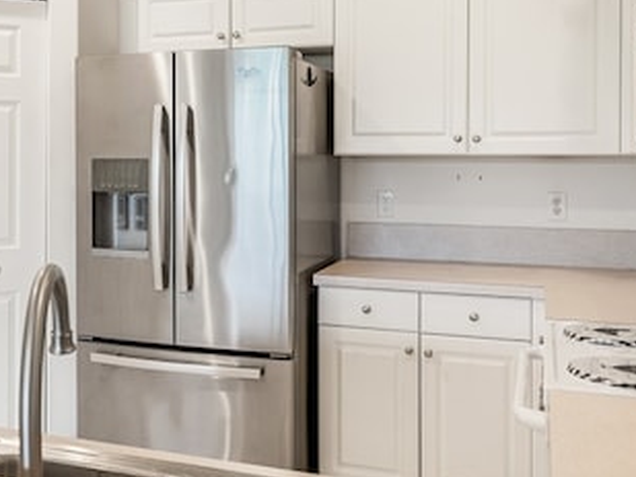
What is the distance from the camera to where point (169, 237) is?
2803mm

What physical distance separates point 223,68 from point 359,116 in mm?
606

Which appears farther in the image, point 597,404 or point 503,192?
point 503,192

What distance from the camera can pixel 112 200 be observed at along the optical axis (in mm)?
2926

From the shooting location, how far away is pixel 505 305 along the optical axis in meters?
2.78

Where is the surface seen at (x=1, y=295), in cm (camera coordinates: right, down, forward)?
(-122, 22, 302)

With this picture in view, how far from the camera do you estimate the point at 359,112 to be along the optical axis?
10.1 feet

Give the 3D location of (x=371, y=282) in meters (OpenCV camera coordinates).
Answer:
(0.18, 0.15, 2.85)

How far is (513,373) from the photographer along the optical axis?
2781mm

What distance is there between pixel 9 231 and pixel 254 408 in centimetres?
115

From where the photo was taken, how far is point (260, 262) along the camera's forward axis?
277 cm

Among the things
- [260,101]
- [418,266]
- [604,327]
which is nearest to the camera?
[604,327]

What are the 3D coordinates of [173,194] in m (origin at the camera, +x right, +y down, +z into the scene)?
(-0.50, -0.15, 2.79)

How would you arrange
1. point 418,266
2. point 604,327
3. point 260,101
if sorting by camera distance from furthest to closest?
1. point 418,266
2. point 260,101
3. point 604,327

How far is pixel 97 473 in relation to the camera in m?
1.24

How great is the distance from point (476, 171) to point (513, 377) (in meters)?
0.90

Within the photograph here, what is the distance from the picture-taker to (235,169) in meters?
2.75

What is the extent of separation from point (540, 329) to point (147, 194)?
54.3 inches

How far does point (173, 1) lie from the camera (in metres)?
3.23

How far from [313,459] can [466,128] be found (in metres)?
1.31

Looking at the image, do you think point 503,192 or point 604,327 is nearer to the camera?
point 604,327

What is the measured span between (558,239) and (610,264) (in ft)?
0.64
